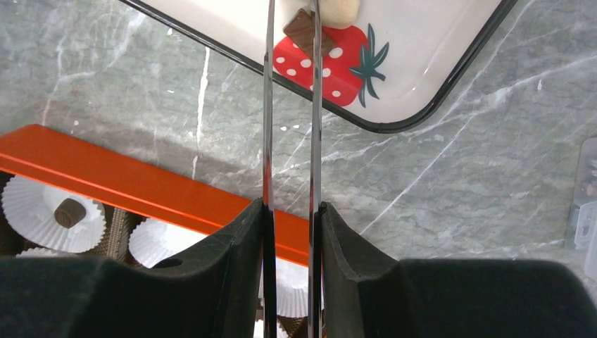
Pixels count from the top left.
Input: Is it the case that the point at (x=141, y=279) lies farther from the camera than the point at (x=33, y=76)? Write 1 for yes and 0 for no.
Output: 0
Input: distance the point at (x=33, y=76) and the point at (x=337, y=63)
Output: 23.8 centimetres.
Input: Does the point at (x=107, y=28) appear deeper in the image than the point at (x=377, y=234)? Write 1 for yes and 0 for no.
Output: 0
